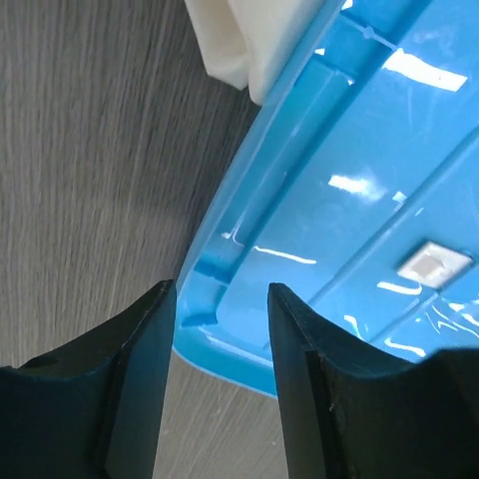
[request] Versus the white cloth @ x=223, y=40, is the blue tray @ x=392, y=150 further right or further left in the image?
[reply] right
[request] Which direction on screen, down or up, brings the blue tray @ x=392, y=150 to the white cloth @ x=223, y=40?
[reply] up
